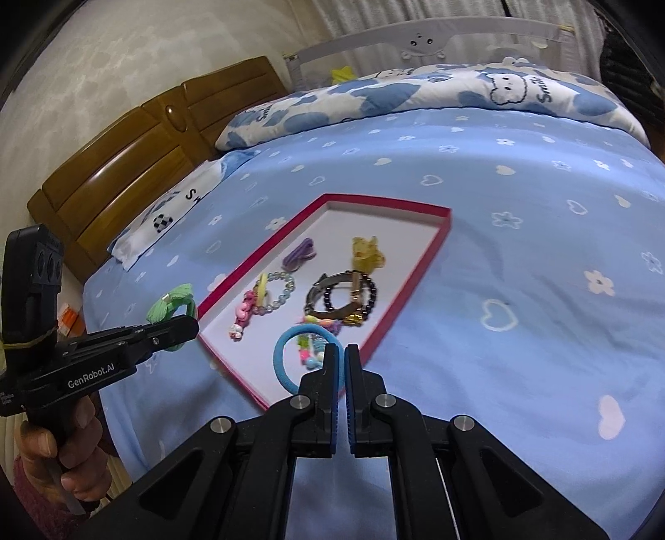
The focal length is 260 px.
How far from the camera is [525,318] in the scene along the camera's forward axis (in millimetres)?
180

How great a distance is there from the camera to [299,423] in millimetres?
72

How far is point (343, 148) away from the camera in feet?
2.023

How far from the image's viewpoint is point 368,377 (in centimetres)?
9.6

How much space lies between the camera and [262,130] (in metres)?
1.027

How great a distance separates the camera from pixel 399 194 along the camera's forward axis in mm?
375

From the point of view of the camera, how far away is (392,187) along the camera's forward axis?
396 mm

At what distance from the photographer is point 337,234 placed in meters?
0.352

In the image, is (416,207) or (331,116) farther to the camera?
(331,116)

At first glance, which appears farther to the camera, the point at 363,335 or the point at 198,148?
the point at 198,148

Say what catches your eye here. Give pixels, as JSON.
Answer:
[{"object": "blue hair tie", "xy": [291, 353]}]

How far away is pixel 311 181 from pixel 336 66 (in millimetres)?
1389

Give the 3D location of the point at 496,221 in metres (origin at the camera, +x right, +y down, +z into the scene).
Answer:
(0.199, -0.080, 0.270)

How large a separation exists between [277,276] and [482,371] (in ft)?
0.838

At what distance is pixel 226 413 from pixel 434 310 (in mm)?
217

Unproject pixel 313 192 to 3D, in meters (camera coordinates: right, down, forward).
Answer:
(-0.048, -0.181, 0.479)

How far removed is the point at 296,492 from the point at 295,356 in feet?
0.411

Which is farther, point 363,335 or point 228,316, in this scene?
point 228,316
